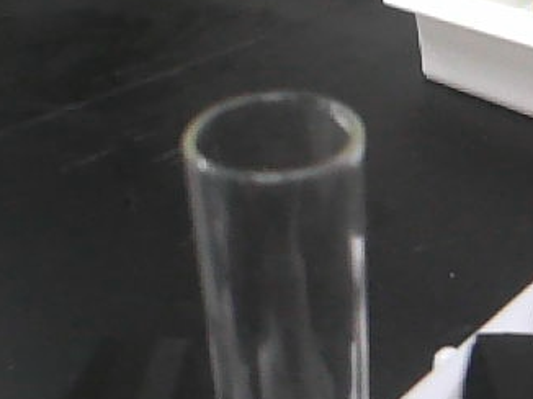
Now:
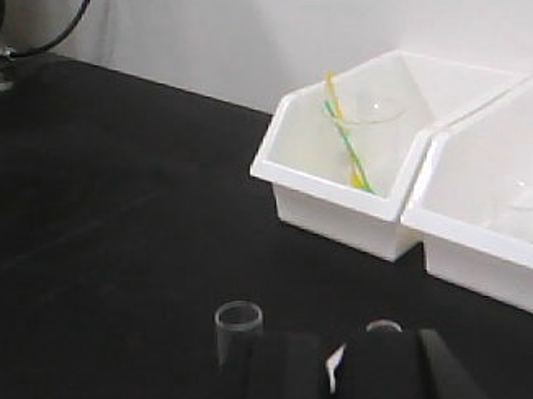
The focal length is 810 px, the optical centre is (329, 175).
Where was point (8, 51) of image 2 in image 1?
out of view
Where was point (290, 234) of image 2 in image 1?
[438, 96]
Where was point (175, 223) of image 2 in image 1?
[283, 78]
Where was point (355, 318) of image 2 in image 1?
out of view
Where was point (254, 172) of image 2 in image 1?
out of view
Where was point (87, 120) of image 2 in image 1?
out of view
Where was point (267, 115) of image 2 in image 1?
out of view
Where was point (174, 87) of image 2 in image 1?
out of view
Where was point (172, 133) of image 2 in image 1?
out of view
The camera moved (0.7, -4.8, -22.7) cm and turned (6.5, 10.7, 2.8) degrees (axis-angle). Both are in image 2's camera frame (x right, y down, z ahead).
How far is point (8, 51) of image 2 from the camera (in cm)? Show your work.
Match in image 1: out of view, so can't triangulate
Estimated depth ≈ 108.3 cm
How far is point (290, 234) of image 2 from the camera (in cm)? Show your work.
Match in image 1: (438, 96)
Lens distortion: small
Without the rotation = (438, 96) rotated by (-6.5, -10.7, -2.8) degrees = (284, 187)
Parallax in y = 187 - 234 = -47 px
Pixels from centre = 187 - 175 = 12 px
Depth = (focal length · move down - pixels from centre · move ahead) / parallax = (810 · (-4.8) - 12 · (-22.7)) / (-47) = (-3888 - (-272.4)) / (-47) = -3615.6 / (-47) = 76.9 cm
